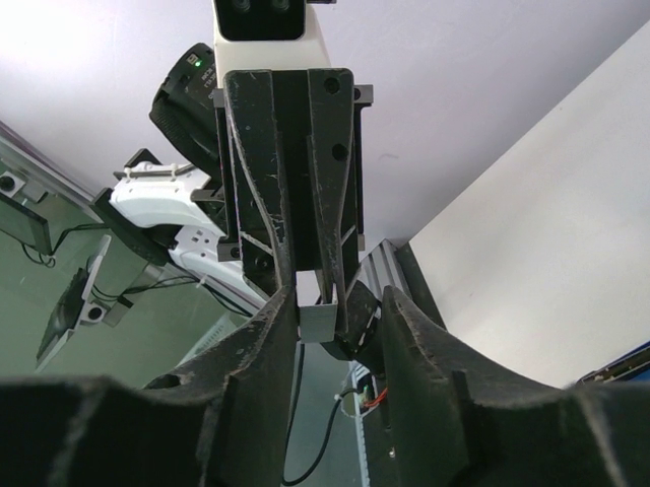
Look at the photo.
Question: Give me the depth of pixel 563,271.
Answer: Maybe 46.3 centimetres.

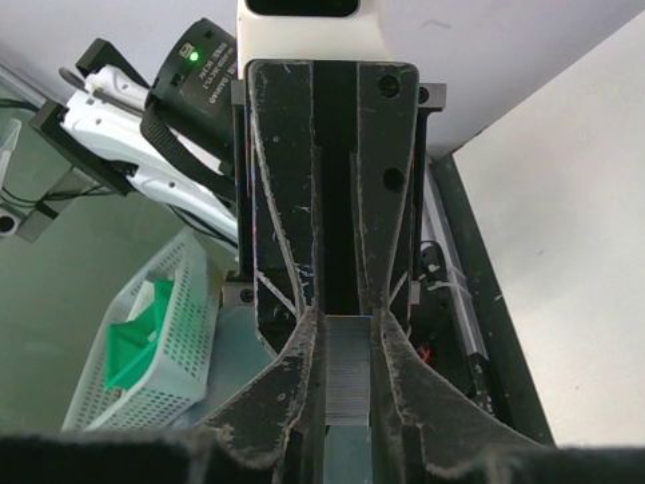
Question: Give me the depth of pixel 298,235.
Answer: Maybe 18.3 centimetres.

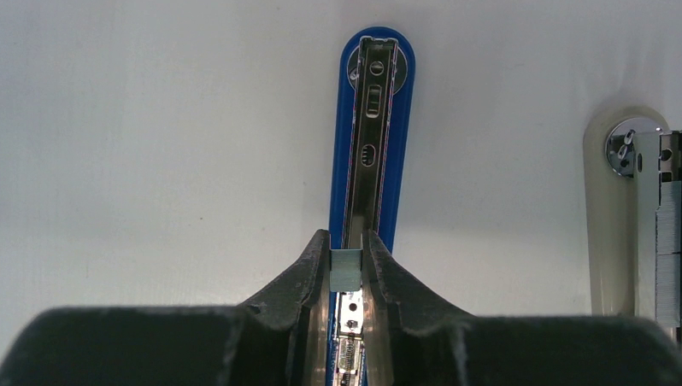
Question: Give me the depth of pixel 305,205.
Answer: Maybe 19.4 centimetres.

